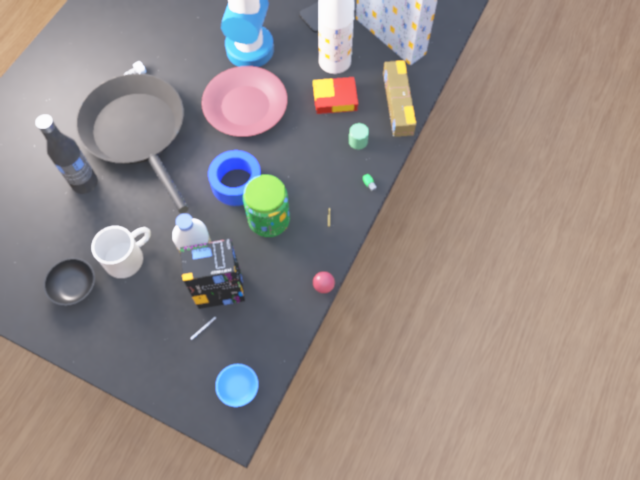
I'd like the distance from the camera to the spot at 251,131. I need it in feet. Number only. 5
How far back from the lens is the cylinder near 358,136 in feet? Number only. 5
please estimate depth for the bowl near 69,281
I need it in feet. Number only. 4
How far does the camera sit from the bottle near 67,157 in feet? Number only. 4
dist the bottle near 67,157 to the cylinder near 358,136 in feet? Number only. 2
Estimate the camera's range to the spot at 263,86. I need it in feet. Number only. 5
